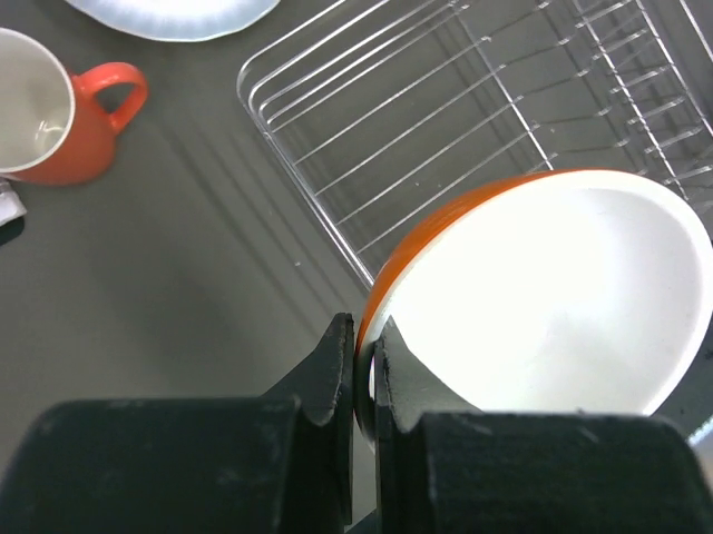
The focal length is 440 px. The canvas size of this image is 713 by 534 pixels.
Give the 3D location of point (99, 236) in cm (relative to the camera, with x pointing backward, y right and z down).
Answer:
(-35.1, -21.4, -2.6)

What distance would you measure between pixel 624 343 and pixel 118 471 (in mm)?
170

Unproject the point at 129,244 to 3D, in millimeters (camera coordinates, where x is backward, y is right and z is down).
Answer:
(-356, -191, -19)

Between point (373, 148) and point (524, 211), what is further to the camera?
point (373, 148)

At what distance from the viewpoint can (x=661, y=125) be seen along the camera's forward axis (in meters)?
0.443

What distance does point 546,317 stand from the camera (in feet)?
0.566

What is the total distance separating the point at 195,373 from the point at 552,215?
321 mm

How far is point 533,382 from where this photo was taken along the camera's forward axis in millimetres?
170

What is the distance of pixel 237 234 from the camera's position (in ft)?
1.216

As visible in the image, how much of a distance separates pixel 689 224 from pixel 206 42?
0.372 m

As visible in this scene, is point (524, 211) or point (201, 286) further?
point (201, 286)

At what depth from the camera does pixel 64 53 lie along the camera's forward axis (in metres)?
0.343

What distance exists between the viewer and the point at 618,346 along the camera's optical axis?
158 millimetres

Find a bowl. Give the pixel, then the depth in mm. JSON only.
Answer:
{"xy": [558, 300], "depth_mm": 169}

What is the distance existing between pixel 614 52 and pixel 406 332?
43.4cm

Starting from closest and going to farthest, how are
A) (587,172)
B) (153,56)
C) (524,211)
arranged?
(587,172)
(524,211)
(153,56)

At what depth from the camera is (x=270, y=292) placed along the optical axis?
0.377m

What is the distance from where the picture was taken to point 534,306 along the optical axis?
0.564 feet

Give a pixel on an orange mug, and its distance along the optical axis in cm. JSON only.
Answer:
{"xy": [50, 124], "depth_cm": 33.5}
